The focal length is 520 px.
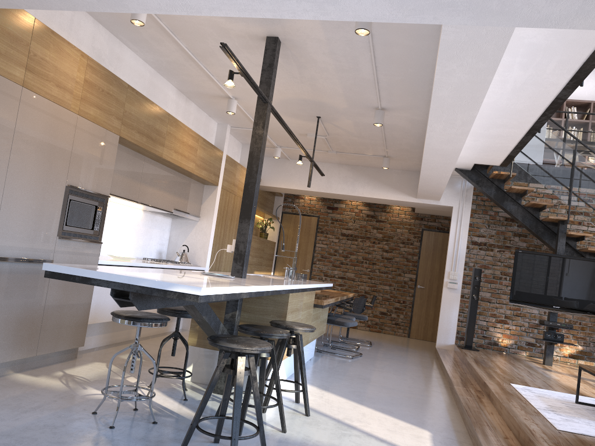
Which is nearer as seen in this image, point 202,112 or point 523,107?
point 523,107

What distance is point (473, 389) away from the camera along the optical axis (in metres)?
5.08

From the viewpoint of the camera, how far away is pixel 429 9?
2.25 metres

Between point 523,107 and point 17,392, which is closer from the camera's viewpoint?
point 17,392

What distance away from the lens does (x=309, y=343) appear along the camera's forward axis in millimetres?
5902

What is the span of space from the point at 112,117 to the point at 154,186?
1369 millimetres

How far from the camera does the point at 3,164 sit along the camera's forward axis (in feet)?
11.1

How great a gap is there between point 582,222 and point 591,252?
2.42 feet

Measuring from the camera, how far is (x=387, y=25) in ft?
12.2

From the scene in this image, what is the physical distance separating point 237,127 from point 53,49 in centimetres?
366

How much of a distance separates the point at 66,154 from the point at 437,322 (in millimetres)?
7705

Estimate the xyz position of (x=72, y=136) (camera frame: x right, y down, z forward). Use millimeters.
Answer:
(-1746, -735, 3996)

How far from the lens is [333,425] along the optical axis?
358 centimetres

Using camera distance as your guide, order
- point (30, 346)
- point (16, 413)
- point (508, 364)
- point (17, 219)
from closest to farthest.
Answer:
point (16, 413) → point (17, 219) → point (30, 346) → point (508, 364)

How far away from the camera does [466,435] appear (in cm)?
380

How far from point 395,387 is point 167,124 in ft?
11.8

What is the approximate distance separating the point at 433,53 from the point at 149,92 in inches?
113

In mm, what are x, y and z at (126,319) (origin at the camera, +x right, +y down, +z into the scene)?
(-991, 513, 2994)

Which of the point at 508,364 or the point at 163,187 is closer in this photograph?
the point at 163,187

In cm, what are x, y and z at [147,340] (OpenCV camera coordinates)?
(-168, 123, 578)

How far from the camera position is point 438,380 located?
5866 millimetres

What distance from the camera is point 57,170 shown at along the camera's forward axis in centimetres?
388

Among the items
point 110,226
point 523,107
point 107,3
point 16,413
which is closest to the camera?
point 107,3
